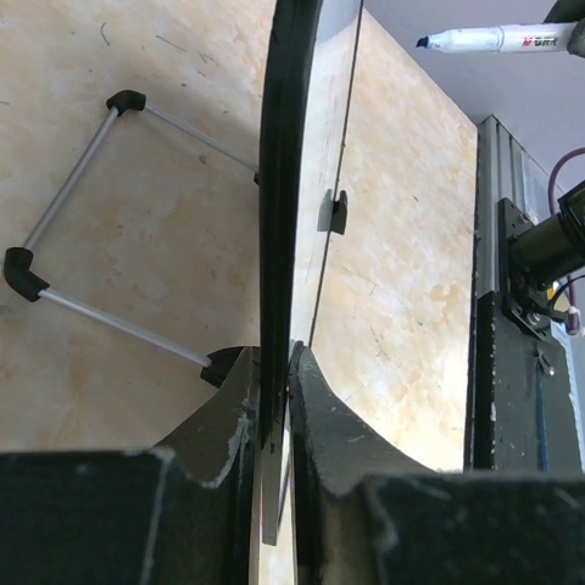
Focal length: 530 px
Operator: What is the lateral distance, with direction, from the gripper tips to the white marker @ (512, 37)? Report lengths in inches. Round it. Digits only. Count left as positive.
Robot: -4
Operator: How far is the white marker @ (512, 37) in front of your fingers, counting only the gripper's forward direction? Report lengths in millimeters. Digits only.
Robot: 119
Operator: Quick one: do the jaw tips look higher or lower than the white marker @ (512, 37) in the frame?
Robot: lower
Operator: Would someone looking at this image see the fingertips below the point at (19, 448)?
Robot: no
